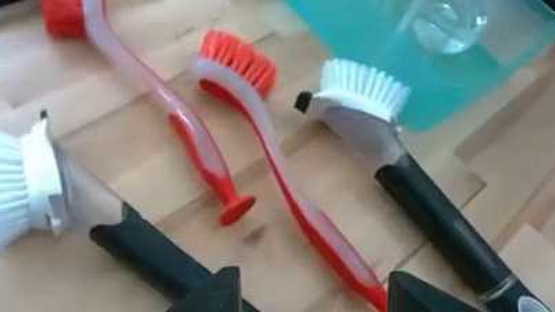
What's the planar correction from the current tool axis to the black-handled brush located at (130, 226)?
Go 10.6 cm to the left and 5.2 cm down.
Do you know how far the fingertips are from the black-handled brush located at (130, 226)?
The gap is 20.7 cm.
